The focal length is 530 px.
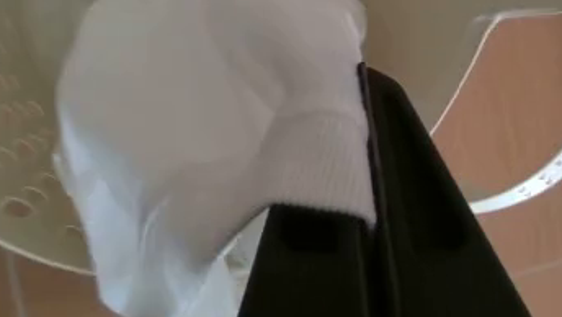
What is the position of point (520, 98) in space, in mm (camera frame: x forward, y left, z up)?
(675, -315, 78)

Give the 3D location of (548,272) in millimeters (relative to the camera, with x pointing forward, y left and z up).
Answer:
(704, -358, -152)

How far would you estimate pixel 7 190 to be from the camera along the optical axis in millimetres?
322

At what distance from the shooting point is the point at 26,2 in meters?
0.535

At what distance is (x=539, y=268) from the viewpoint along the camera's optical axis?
700mm

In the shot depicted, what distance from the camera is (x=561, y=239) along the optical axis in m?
0.704

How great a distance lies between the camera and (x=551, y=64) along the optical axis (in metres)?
0.679

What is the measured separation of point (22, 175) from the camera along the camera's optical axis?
34.6 centimetres

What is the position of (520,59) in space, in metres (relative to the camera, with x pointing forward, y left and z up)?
(0.669, -0.314, 0.129)

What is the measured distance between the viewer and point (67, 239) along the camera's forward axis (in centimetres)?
30.4

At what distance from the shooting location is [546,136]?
2.247 feet

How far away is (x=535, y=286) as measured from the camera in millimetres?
701
